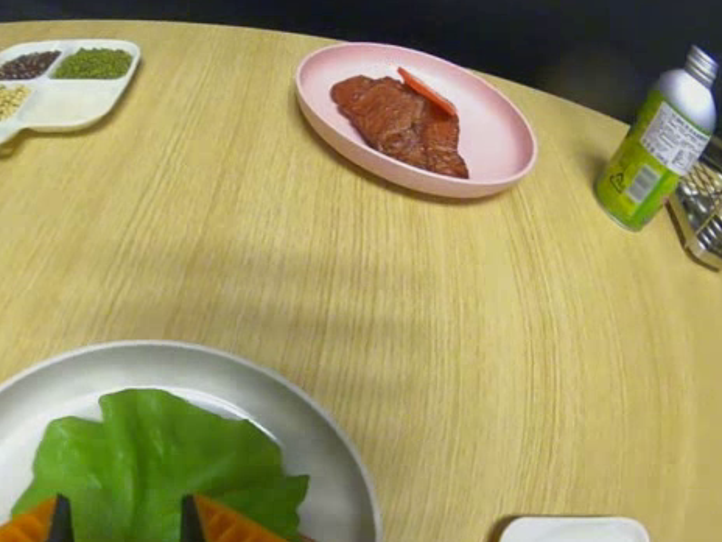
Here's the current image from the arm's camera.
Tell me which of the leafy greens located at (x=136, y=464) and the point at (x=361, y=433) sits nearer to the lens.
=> the leafy greens located at (x=136, y=464)
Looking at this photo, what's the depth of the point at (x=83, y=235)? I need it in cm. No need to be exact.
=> 28cm
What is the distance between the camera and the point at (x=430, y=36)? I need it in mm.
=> 568mm
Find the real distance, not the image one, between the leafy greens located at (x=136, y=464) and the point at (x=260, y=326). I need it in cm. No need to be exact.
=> 12cm
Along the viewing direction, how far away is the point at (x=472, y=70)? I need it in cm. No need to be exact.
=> 56cm
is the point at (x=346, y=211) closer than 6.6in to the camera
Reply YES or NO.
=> NO
